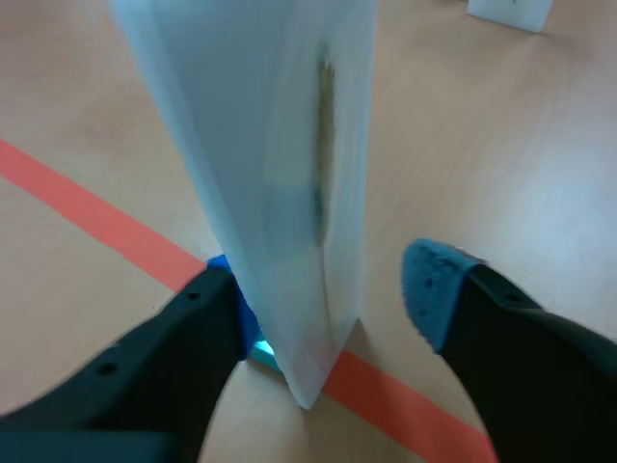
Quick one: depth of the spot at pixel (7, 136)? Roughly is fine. 24 cm
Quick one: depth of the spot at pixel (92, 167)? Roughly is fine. 22 cm
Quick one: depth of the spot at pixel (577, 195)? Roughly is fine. 19 cm
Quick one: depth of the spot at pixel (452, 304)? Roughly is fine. 11 cm
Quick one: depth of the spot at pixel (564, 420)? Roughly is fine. 8 cm
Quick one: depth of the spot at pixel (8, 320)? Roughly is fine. 17 cm
